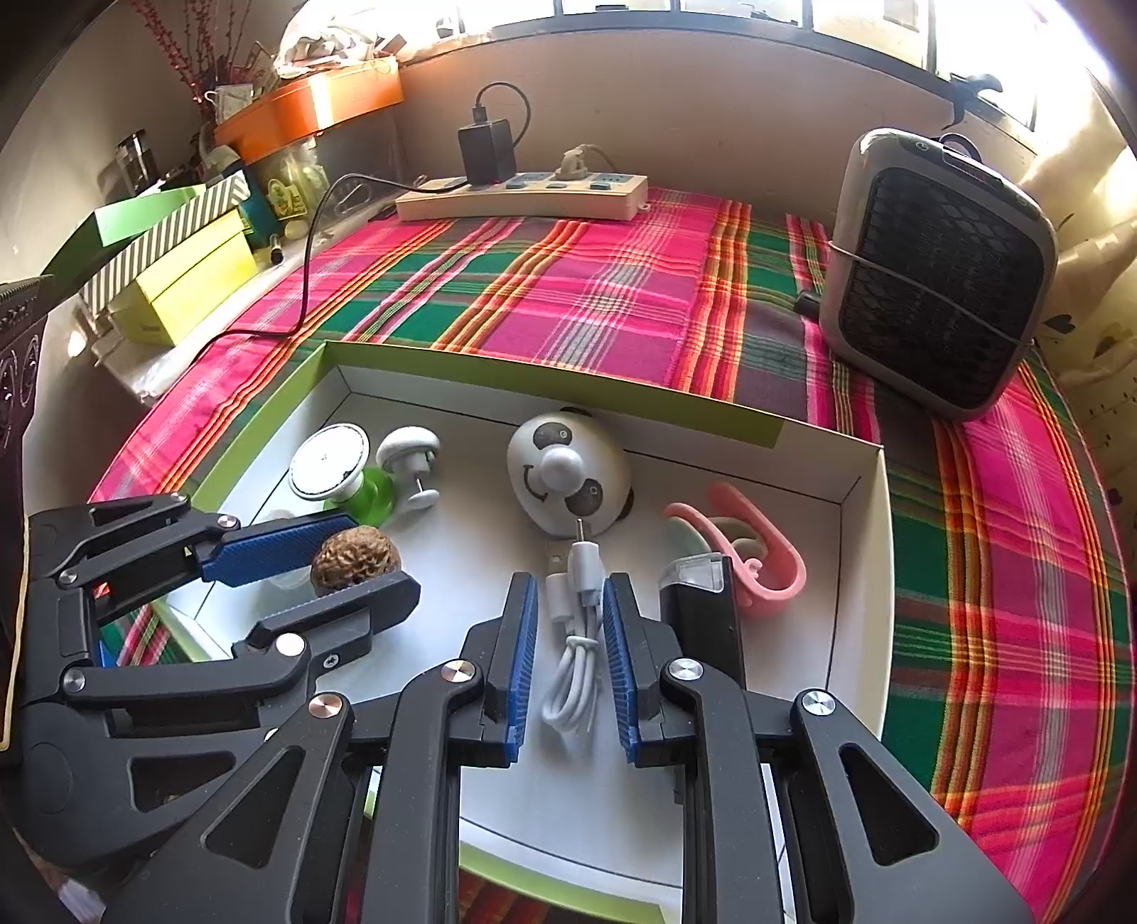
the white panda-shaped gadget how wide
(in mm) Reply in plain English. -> Close to 38 millimetres.
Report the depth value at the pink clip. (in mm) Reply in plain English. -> About 119 millimetres.
